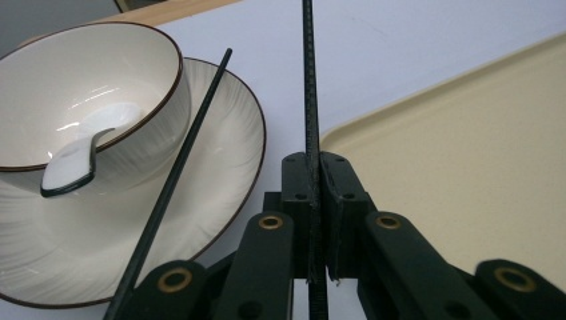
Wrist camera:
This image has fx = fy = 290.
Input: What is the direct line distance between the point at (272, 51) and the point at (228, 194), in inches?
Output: 6 in
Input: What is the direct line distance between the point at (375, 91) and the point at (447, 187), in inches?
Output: 4 in
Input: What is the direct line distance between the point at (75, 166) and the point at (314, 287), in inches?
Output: 4 in
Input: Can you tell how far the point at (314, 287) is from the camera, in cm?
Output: 7 cm
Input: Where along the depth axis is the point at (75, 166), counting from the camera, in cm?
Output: 10 cm
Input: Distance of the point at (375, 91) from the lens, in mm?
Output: 238 mm
